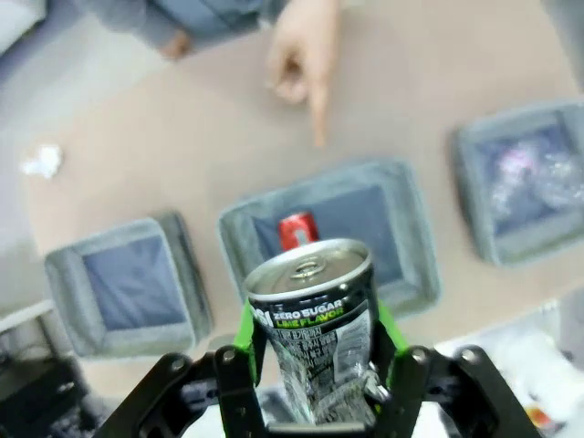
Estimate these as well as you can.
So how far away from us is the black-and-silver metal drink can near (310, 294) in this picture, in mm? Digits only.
106
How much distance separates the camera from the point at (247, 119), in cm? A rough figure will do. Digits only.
51
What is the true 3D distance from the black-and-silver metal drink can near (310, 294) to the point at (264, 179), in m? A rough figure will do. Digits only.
0.43
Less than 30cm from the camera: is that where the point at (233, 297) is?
No
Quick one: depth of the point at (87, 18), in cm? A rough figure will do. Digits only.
139
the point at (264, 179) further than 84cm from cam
No
